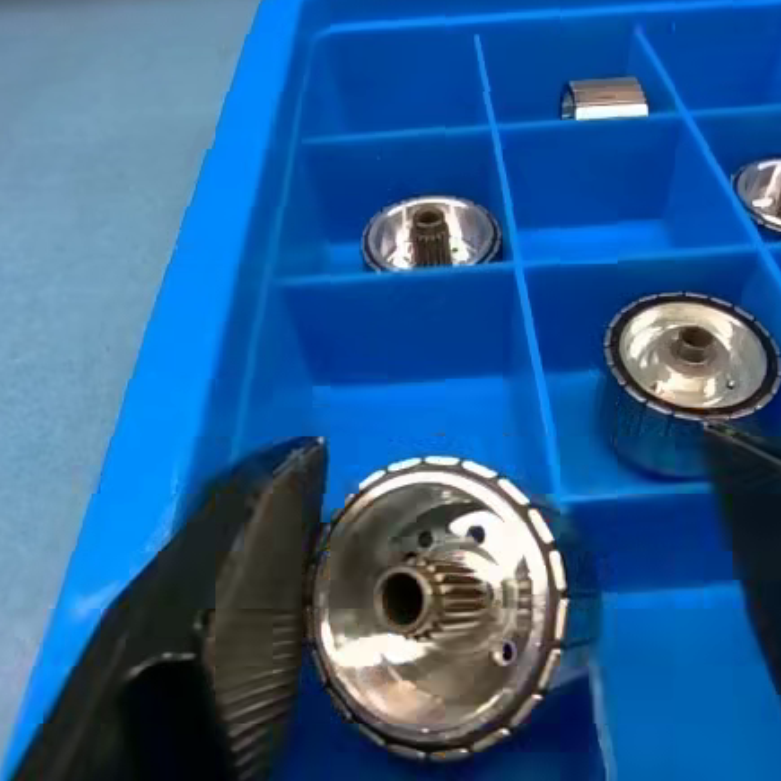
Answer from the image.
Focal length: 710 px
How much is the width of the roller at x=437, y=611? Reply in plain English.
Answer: The roller at x=437, y=611 is approximately 4.1 cm in width.
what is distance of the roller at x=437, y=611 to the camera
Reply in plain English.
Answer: Measured from the camera, the roller at x=437, y=611 is 9.9 cm away.
